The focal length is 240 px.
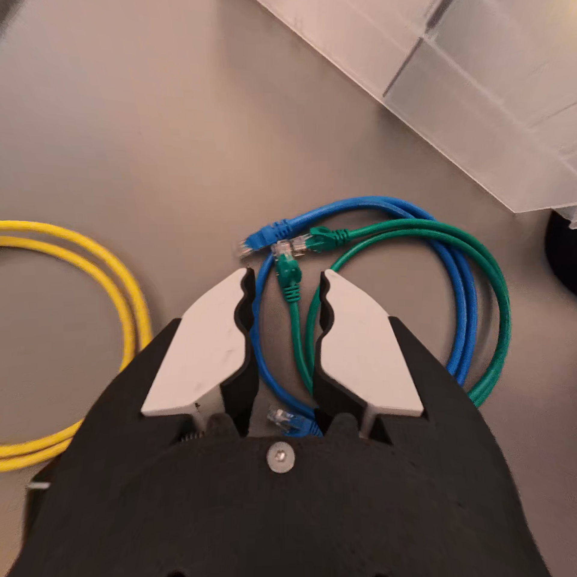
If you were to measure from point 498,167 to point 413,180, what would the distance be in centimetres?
4.9

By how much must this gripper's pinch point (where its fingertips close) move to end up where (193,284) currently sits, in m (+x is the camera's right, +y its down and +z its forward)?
(-0.063, 0.006, 0.017)

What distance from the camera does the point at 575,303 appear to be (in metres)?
0.194

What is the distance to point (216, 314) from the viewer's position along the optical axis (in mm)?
94

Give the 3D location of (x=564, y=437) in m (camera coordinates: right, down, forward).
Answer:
(0.226, 0.122, 0.199)

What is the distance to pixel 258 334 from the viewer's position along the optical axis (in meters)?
0.167

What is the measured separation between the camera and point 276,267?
15.6 centimetres

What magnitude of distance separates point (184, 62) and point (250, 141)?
0.062 meters

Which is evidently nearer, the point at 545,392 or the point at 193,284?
the point at 193,284

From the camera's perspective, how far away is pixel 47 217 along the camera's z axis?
149mm

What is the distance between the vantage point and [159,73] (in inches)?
6.04

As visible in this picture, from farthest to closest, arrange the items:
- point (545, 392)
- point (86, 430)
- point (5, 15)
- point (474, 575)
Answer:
point (545, 392), point (5, 15), point (86, 430), point (474, 575)

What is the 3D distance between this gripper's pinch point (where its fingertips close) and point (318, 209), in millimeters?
47

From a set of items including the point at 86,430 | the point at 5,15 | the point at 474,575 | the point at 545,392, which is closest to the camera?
the point at 474,575

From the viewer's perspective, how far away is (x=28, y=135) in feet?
0.480

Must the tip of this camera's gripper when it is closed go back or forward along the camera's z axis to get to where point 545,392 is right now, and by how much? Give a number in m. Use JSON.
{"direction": "forward", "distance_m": 0.051}

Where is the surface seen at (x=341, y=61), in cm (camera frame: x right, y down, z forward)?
(3.5, -14.9, 15.9)

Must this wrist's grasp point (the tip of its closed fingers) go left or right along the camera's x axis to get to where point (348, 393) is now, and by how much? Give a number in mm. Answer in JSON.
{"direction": "right", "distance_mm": 17}

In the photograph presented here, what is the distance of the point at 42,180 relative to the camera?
0.486ft

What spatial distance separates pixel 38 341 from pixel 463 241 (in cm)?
29.0

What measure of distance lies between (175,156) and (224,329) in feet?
0.432

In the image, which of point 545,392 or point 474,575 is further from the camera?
point 545,392

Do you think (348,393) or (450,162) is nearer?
(348,393)

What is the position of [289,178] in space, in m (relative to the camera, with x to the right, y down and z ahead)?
(0.001, -0.075, 0.165)

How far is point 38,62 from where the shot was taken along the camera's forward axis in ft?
0.477

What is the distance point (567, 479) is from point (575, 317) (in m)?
0.136

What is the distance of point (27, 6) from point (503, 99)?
27.3cm
